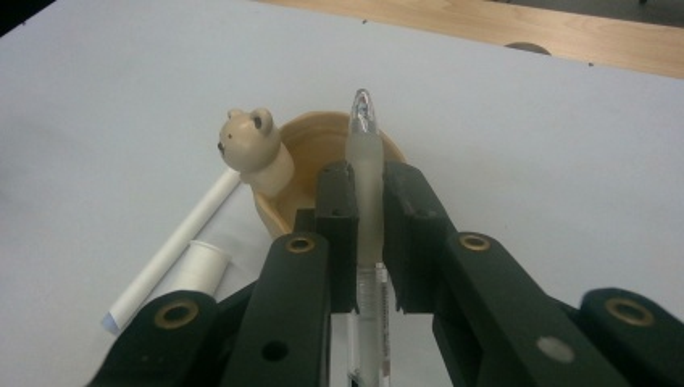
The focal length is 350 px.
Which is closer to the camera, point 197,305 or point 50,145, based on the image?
point 197,305

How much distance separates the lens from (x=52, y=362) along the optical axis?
0.201m

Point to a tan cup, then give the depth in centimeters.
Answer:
(302, 133), 18.0 centimeters

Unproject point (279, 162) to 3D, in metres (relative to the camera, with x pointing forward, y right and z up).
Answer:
(0.155, -0.027, 0.014)

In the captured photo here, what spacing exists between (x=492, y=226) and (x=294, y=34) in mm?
265

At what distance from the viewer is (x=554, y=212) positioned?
0.713 ft

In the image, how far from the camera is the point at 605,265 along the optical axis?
0.197 meters

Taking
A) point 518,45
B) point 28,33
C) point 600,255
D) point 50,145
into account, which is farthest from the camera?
point 28,33

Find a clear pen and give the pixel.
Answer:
(368, 153)

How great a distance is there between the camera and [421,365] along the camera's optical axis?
7.10 inches

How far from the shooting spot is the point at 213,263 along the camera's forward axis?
0.722 ft

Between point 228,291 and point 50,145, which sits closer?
point 228,291

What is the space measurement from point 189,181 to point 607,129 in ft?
1.001

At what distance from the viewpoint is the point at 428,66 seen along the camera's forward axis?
303 mm

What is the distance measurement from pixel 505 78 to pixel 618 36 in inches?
5.62

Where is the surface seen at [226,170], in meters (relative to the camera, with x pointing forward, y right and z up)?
(0.251, -0.082, 0.017)

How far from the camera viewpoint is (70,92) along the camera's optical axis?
1.118 ft

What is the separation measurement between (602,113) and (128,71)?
420 mm

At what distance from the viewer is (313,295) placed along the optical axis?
0.198ft
